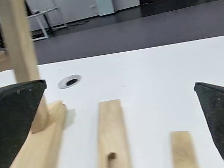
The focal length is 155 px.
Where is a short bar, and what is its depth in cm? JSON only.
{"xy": [187, 159], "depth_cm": 15.8}
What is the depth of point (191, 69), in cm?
30.1
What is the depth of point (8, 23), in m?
0.168
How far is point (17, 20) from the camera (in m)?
0.173
